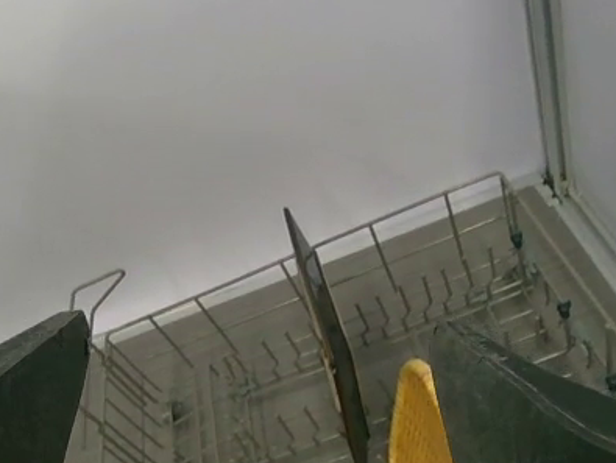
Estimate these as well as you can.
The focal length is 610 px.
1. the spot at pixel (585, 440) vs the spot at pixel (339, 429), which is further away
spot at pixel (339, 429)
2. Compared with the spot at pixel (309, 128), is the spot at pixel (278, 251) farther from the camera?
yes
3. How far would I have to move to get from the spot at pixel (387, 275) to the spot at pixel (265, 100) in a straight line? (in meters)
0.272
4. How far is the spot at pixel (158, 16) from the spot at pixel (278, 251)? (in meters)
0.394
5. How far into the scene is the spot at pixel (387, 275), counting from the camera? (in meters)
0.804
